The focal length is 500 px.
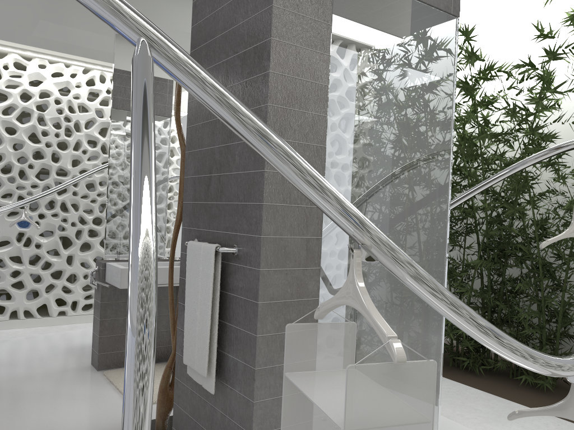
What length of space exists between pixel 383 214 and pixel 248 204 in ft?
2.28

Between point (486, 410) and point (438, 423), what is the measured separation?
1.44 metres

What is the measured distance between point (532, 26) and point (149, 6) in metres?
4.40

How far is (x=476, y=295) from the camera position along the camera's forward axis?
15.9 ft

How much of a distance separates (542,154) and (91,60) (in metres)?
5.02

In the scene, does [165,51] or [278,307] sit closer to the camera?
[165,51]

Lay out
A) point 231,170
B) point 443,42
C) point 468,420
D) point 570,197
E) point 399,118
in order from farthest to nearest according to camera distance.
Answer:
point 570,197
point 468,420
point 443,42
point 399,118
point 231,170

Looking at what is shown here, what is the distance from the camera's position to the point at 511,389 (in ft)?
14.8

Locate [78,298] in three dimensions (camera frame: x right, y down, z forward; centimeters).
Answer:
(-253, 102, 602)

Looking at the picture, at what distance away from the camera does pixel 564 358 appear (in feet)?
4.73

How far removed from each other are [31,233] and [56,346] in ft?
5.81

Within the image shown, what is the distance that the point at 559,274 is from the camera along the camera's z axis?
5.05 meters

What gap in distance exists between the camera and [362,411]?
0.96m

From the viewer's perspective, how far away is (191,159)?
8.47 ft

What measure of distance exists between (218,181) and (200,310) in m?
0.60

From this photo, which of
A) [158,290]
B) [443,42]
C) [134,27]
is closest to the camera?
[134,27]

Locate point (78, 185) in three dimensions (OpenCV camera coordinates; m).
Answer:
(-2.53, -0.36, 6.03)

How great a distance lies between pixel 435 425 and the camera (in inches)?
105

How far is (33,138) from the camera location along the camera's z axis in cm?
672

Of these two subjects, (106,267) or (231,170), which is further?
(106,267)

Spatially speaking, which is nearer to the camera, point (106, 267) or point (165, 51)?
point (165, 51)

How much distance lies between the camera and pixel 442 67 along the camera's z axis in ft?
8.59

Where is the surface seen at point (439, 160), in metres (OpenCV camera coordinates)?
(0.80, -0.29, 2.62)
